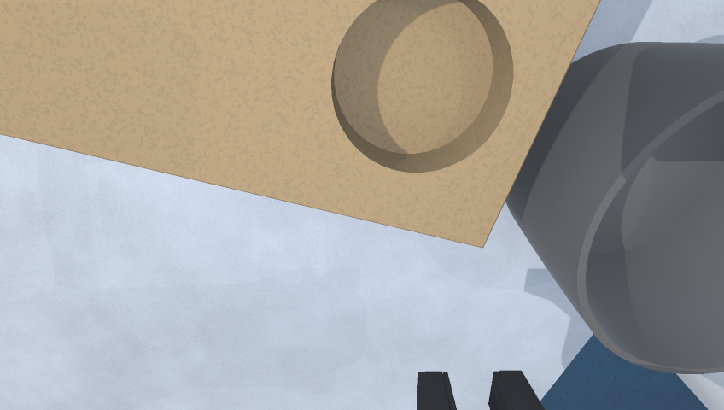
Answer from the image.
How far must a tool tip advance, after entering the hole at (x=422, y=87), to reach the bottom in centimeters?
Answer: Approx. 1.5 centimeters.
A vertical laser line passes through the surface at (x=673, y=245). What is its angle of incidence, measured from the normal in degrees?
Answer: Approx. 87 degrees.
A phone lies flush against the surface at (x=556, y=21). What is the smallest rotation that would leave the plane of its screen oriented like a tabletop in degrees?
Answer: Approx. 0 degrees.
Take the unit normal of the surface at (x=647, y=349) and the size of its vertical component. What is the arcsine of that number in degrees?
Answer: Approx. 0 degrees.
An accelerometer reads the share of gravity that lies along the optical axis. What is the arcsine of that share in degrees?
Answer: Approx. 64 degrees.
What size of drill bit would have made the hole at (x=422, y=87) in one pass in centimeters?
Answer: Approx. 4.1 centimeters.
